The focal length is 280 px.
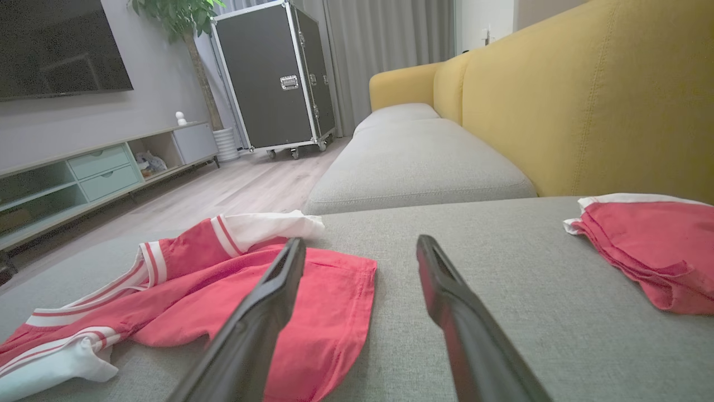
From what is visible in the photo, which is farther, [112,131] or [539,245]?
[112,131]

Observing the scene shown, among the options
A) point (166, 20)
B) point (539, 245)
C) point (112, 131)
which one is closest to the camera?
point (539, 245)

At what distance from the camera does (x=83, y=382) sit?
232 millimetres

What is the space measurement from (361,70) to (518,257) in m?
3.621

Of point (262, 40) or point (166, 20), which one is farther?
point (166, 20)

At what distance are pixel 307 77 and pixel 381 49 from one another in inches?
49.75

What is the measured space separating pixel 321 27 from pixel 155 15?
1.698 metres

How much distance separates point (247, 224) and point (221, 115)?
12.141ft

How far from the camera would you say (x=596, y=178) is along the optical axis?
52.6 centimetres

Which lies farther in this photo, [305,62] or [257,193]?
[305,62]

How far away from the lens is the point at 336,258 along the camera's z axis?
282 millimetres

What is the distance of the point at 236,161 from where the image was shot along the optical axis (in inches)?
124.08

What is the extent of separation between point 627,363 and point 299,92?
2.750 m

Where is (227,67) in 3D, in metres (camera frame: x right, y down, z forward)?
(-1.183, -1.418, 2.475)

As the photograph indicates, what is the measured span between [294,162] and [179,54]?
184.7 cm

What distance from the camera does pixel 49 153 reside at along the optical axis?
178.9 cm

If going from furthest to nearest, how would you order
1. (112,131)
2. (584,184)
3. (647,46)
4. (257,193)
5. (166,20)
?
(166,20) → (112,131) → (257,193) → (584,184) → (647,46)

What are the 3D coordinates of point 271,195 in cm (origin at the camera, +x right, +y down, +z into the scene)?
(-58.8, -19.2, 187.8)

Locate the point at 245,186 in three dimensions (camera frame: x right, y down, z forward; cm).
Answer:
(-89.5, -29.1, 218.8)

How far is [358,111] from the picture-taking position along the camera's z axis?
3.576m

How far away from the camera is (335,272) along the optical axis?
26.5 cm

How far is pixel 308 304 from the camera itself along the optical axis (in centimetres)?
22.7

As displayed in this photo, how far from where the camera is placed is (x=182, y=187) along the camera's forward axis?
245.2cm
